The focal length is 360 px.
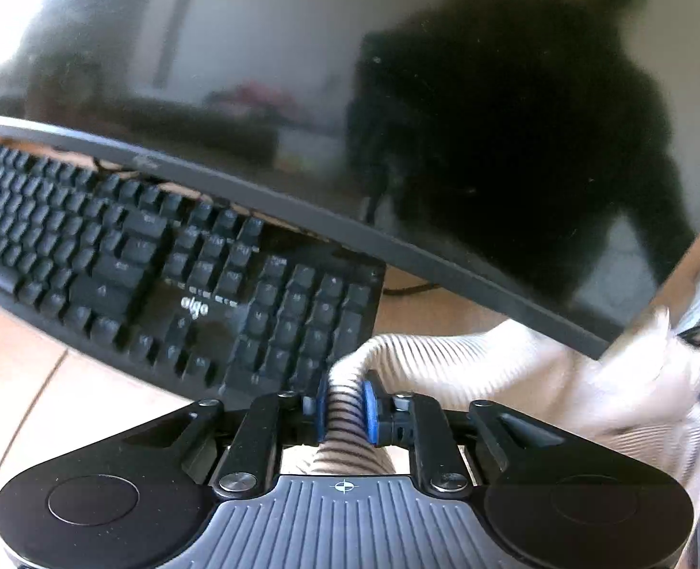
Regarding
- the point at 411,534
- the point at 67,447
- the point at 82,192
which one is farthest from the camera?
the point at 82,192

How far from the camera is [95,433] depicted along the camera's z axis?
0.511ft

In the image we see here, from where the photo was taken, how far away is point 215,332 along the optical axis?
194mm

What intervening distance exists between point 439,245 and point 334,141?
7.8 cm

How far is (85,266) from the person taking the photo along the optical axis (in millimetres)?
179

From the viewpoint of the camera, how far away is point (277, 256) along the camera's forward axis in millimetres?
224

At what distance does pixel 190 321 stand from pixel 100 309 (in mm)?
59

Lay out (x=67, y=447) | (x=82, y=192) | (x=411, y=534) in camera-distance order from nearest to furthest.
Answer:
(x=411, y=534) → (x=67, y=447) → (x=82, y=192)

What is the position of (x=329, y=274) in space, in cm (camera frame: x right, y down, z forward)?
(-1.3, -0.7, 23.3)

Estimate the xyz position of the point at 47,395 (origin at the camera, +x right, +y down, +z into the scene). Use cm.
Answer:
(-18.9, 7.0, 15.4)

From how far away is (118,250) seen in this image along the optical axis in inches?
7.53

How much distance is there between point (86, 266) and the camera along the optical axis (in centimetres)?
18.0

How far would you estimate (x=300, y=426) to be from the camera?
0.097m

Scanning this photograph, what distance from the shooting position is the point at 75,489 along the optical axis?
43mm

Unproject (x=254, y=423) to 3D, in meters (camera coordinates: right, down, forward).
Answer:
(-0.024, 0.034, 0.081)

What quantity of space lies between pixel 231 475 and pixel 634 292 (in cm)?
23.9

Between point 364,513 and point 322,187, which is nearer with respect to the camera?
point 364,513

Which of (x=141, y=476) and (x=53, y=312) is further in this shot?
(x=53, y=312)

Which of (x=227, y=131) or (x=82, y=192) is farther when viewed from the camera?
(x=82, y=192)

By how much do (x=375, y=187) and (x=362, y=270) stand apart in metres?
0.075

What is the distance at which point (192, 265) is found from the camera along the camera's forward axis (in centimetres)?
20.5

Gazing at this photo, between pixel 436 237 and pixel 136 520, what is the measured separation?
0.178 meters

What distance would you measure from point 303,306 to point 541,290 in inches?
5.71
